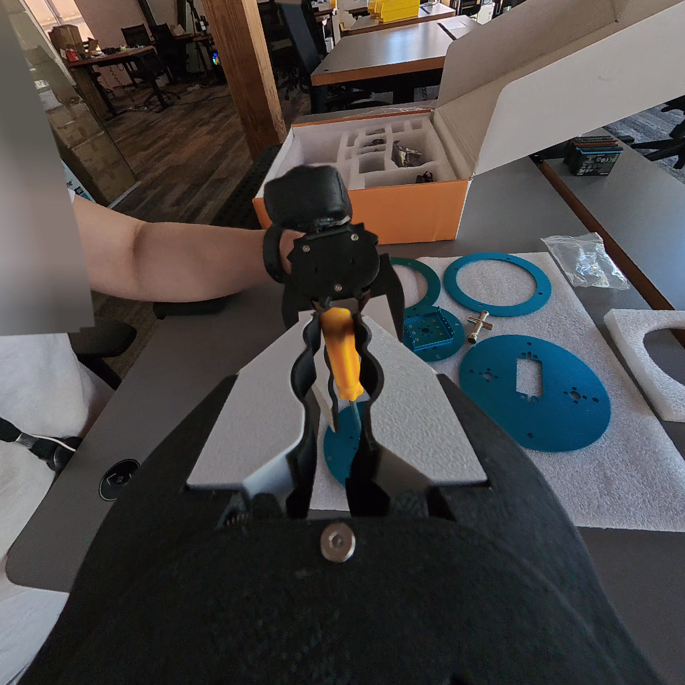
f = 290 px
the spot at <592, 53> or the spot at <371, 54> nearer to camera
the spot at <592, 53>
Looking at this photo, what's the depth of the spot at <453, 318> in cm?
around 32.0 cm
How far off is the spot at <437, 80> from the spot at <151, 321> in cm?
around 171.4 cm
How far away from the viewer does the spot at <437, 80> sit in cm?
around 113.2 cm
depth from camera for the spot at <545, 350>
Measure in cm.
around 28.3 cm
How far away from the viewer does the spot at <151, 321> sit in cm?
around 153.1 cm
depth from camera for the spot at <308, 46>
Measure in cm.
around 155.4 cm
